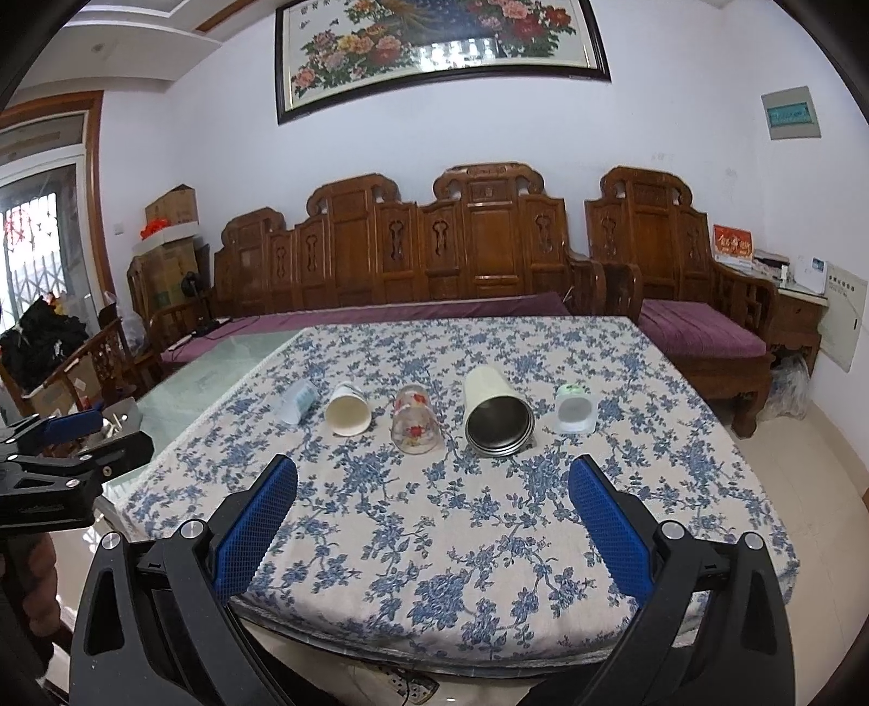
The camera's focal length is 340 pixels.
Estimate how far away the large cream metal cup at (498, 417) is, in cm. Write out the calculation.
Physical span ≈ 12.1 cm
Endpoints: (498, 370), (499, 456)
Span in the image = √((499 − 498)² + (456 − 370)²) = 86 px
Distance = focal length × physical span / span in the image = 340 × 12.1 / 86 = 47.8 cm
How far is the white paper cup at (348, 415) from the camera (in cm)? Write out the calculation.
Physical span ≈ 8.0 cm
Endpoints: (336, 387), (356, 434)
Span in the image = √((356 − 336)² + (434 − 387)²) = 51 px
Distance = focal length × physical span / span in the image = 340 × 8.0 / 51 = 53.3 cm
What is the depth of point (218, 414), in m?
0.594
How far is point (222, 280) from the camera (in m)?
1.854
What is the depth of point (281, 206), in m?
1.666
